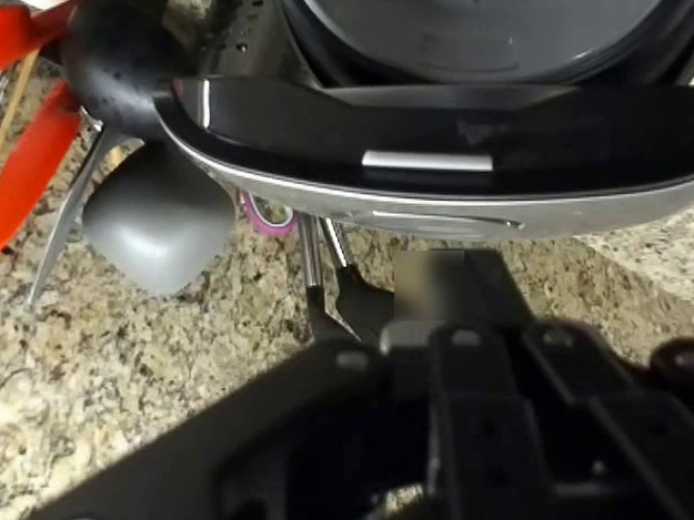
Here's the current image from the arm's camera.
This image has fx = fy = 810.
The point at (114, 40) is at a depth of 0.386 meters.
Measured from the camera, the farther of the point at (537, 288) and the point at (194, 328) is the point at (537, 288).
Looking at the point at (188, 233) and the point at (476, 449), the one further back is the point at (188, 233).
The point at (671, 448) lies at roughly 0.097 meters from the camera.
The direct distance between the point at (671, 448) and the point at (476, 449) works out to 0.022 meters.
